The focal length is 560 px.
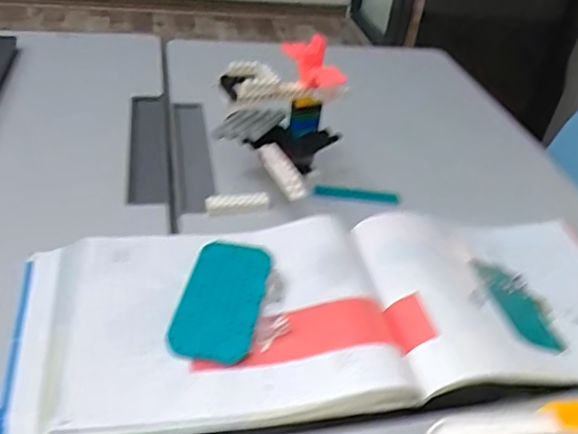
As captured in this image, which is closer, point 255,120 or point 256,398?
point 256,398

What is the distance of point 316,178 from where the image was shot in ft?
2.080

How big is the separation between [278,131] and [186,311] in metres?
0.246

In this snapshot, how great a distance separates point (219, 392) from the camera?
15.24 inches

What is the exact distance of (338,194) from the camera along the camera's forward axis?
24.08 inches

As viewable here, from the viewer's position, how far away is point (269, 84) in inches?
21.19

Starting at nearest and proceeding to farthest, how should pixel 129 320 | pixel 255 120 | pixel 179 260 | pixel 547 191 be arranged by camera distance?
pixel 129 320 → pixel 179 260 → pixel 255 120 → pixel 547 191

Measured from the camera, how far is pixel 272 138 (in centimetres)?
59.8

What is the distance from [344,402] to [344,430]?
0.019 meters

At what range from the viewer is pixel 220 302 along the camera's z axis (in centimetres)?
44.4

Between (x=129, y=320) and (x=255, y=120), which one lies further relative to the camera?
(x=255, y=120)

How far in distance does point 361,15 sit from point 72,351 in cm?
261.7

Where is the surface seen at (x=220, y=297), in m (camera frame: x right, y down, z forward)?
(-0.055, 0.064, 0.448)

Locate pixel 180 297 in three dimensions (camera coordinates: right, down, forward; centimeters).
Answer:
(-8.6, 6.4, 44.6)

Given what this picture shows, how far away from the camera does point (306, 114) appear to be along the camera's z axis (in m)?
0.590

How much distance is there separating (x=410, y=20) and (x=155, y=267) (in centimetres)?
203.0

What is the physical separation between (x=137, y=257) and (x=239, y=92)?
18.2 centimetres

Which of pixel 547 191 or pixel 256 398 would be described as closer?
pixel 256 398

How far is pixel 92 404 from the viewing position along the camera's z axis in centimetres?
36.9

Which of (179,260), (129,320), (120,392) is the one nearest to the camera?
(120,392)

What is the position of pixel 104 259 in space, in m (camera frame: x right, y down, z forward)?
(-0.157, 0.036, 0.479)

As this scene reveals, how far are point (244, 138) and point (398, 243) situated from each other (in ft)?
0.596

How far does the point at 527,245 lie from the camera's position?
565 mm
